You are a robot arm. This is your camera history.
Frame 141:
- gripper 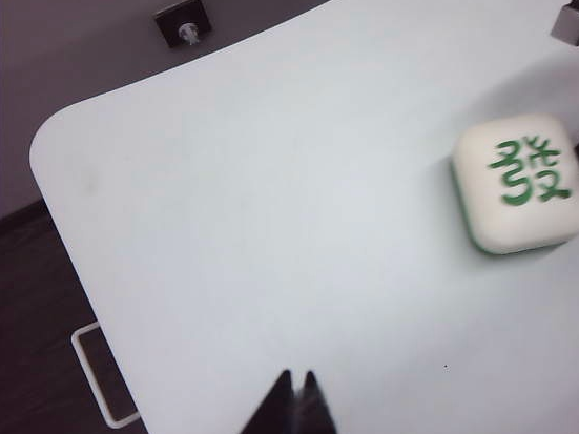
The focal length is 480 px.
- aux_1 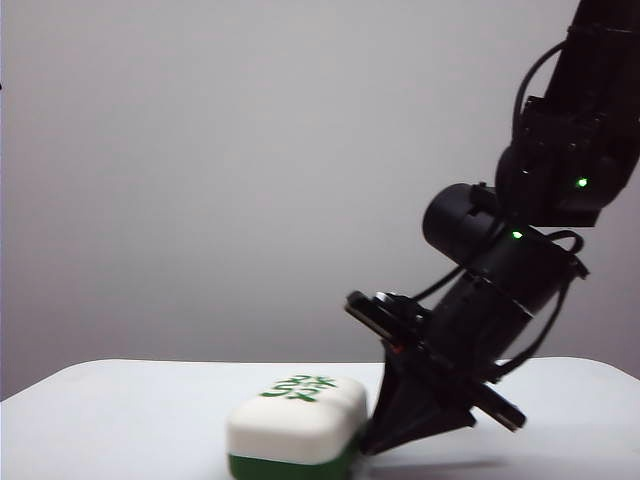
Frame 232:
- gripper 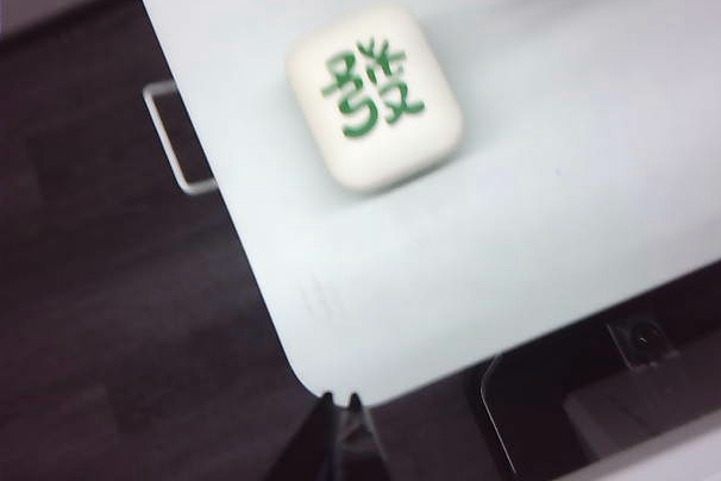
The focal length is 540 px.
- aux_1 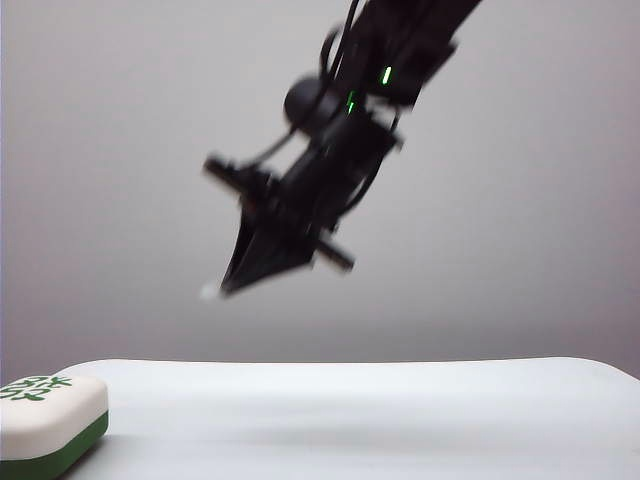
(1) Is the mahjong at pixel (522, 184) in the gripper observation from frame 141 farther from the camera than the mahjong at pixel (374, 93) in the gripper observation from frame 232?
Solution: yes
